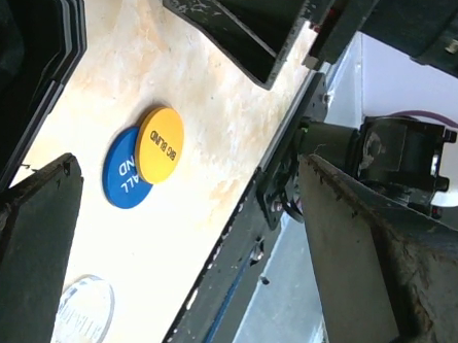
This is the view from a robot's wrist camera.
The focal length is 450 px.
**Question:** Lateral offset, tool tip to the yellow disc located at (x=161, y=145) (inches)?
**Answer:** left by 0.7 inches

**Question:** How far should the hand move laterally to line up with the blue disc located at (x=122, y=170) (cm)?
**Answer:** left by 3.8 centimetres

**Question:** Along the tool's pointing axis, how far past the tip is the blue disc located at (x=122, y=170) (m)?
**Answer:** 0.054 metres

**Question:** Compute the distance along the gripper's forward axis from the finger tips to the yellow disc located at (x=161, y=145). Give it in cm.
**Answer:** 7.7 centimetres

